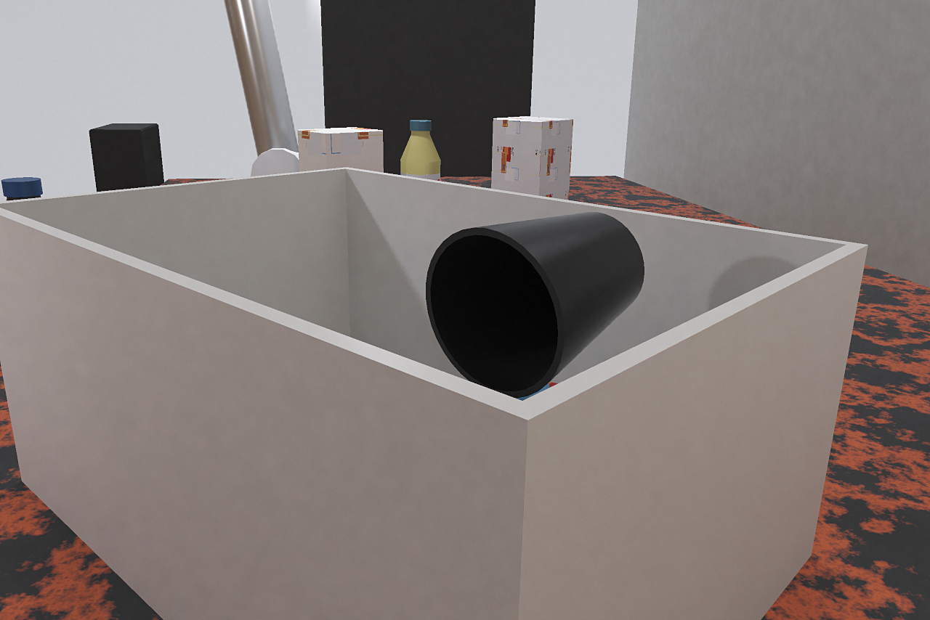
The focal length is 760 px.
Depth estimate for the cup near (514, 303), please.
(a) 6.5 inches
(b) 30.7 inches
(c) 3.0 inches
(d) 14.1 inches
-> (d) 14.1 inches
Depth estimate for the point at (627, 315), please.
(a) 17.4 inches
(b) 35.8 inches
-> (a) 17.4 inches
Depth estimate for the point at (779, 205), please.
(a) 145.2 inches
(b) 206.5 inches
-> (a) 145.2 inches
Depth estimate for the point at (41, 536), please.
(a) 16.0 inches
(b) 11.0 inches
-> (a) 16.0 inches
